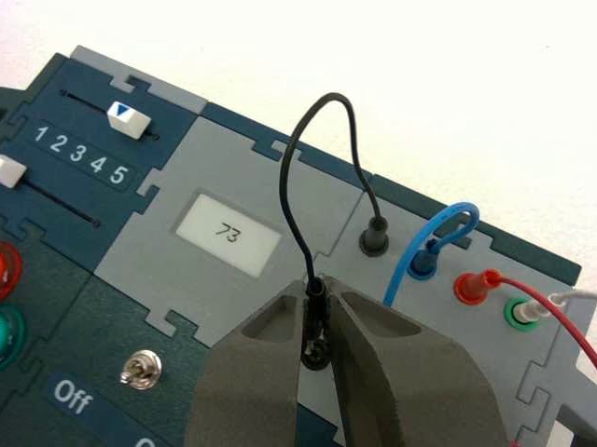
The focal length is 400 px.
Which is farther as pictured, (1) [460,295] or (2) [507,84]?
(2) [507,84]

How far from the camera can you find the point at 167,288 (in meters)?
0.19

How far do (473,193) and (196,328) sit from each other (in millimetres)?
207

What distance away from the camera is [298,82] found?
1.055ft

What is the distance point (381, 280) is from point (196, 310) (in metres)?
0.09

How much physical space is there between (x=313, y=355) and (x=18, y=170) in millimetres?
185

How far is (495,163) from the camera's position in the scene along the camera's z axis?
284mm

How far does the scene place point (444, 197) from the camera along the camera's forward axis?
0.28 m

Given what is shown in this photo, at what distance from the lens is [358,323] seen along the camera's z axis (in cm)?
9.7

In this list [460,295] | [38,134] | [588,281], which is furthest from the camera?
[588,281]

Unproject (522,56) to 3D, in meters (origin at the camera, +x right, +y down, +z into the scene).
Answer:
(0.173, -0.130, 0.307)

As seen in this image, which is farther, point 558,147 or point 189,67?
point 189,67

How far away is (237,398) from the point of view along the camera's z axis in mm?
70

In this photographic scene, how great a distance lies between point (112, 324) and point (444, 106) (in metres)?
0.27

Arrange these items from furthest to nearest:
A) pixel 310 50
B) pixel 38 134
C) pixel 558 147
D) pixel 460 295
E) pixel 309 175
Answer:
pixel 310 50
pixel 558 147
pixel 38 134
pixel 309 175
pixel 460 295

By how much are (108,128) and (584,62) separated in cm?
33.9

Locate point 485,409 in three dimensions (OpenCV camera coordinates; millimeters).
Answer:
(34, 33, 72)

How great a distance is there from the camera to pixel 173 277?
19.1 centimetres

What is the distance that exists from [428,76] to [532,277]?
0.19m

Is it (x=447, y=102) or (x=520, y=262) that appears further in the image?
(x=447, y=102)

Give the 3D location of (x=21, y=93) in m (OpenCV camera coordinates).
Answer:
(-0.168, -0.079, 0.235)

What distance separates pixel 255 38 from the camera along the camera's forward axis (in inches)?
13.36

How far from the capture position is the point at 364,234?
0.19 metres
